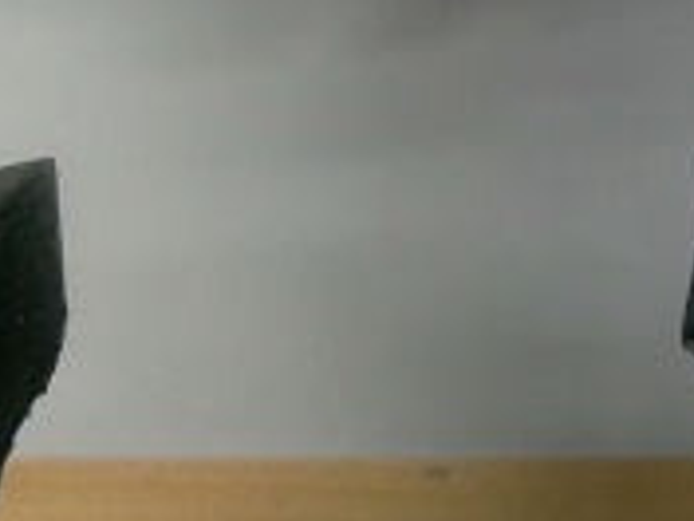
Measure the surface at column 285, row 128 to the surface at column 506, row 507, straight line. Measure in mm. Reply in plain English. The actual distance between the surface at column 285, row 128 and the surface at column 506, row 507 is close to 99 millimeters.
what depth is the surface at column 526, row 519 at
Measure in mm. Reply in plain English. Along the camera's viewing axis, the surface at column 526, row 519 is 199 millimeters out.
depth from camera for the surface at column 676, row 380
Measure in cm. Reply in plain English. The surface at column 676, row 380 appears at a camera distance of 17 centimeters.
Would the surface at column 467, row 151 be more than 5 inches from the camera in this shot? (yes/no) Yes
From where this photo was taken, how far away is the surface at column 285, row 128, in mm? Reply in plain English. The camera is separated from the surface at column 285, row 128 by 164 millimeters.
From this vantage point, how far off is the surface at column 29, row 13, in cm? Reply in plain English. From where the picture was taken, the surface at column 29, row 13 is about 17 centimeters away.
